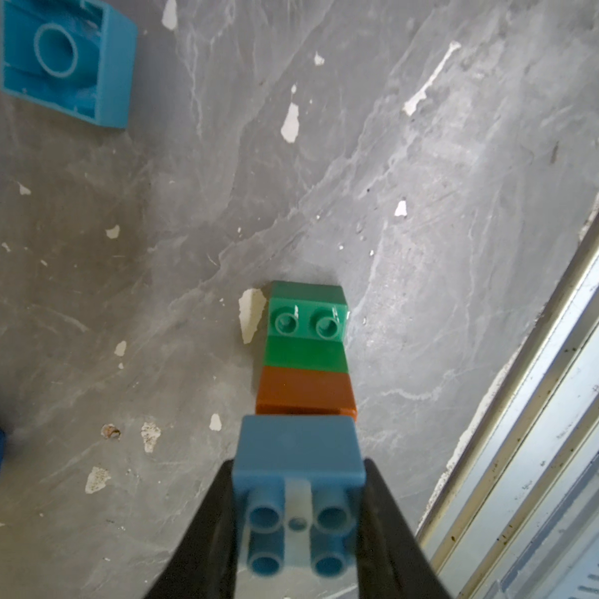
**Tell me how the hand must move, in its own frame, to be at the green brick at [308, 308].**
7 millimeters to the right, 23 millimeters up and 51 millimeters forward

